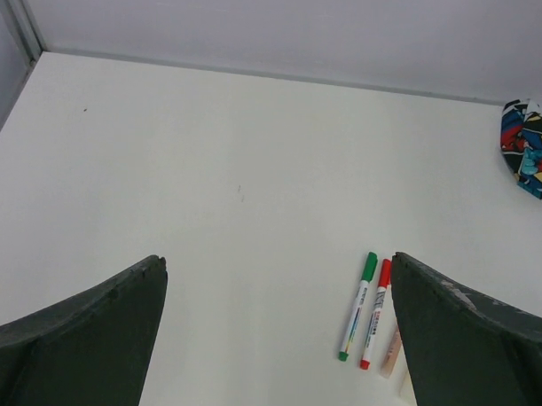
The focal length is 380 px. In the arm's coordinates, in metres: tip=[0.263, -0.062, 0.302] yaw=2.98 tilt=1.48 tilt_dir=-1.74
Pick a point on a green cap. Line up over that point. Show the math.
Green cap: at (372, 261)
Spot straight below the gripper: (237, 392)
Error right in the image: about 0.159 m
Error up in the image: about 0.152 m
Image right, in the arm's axes = (cos(yaw), sin(yaw)) = (cos(2.98), sin(2.98)) = (-0.987, 0.161)
Image up, in the arm's axes = (-sin(yaw), cos(yaw)) = (-0.161, -0.987)
Move = error right * image right + error up * image up = 0.159 * (-0.987, 0.161) + 0.152 * (-0.161, -0.987) = (-0.181, -0.124) m
New position = tip + move = (0.263, -0.062) + (-0.181, -0.124) = (0.082, -0.186) m
Distance to move = sqrt((-0.181)^2 + (-0.124)^2) = 0.219 m
Lined up before the move (within 0.02 m)? 0.219 >= 0.02, so no
